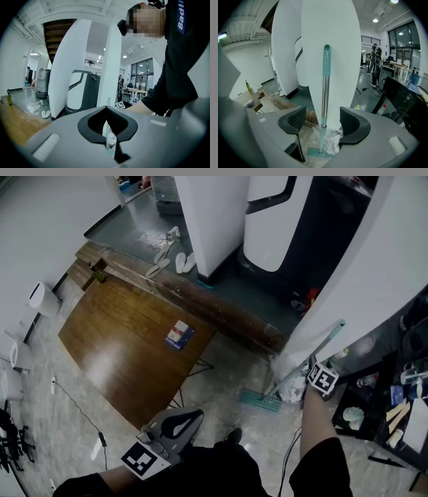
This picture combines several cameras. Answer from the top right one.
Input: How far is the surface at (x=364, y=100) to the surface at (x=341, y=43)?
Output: 1007 mm
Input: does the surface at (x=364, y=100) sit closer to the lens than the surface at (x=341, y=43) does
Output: nope
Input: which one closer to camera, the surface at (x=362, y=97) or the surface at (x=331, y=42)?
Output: the surface at (x=331, y=42)
